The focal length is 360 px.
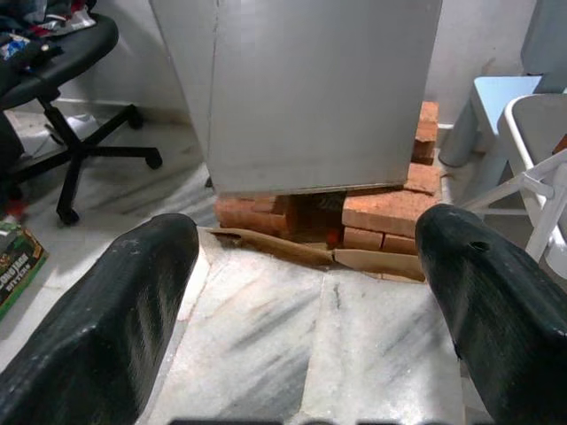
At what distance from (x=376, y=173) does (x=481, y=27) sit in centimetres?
50.3

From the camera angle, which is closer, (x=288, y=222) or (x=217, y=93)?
(x=217, y=93)

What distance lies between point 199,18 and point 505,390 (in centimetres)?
63.5

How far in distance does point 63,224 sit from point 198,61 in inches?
33.28

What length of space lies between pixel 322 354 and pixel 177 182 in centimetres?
75.7

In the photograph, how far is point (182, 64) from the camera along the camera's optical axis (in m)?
0.627

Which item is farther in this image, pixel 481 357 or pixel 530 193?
pixel 530 193

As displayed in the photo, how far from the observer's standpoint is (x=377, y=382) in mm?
740

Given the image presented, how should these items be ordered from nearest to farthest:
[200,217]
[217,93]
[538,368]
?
1. [538,368]
2. [217,93]
3. [200,217]

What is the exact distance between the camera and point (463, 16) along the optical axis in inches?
35.82

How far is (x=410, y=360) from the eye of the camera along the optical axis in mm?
762

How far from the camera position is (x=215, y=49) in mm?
607

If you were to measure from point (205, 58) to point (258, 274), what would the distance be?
537 millimetres

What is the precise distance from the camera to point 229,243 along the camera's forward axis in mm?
1022

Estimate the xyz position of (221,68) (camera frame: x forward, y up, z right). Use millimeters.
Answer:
(632, 253, -113)

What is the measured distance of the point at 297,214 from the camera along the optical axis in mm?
1006

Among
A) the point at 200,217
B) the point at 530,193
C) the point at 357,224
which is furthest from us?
the point at 200,217

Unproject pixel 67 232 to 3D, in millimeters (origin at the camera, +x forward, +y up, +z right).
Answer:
(1142, -64, -692)

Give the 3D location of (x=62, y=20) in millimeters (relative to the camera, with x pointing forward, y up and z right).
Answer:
(969, 519, -601)

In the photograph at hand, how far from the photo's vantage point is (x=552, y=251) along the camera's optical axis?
488 millimetres

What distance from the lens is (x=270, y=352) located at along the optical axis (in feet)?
2.637

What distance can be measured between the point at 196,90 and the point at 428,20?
1.341 feet

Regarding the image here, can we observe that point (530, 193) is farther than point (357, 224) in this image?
No
